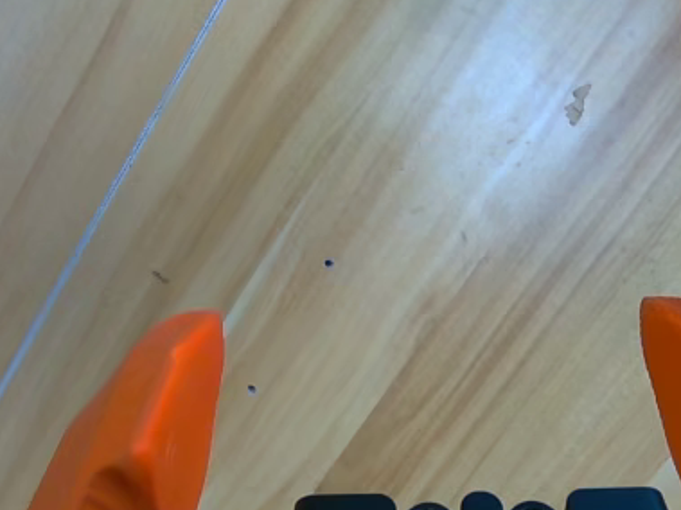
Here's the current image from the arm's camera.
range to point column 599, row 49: 28.2 centimetres
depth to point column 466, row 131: 28.9 centimetres
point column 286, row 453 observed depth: 32.5 centimetres
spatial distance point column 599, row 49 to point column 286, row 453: 22.2 centimetres
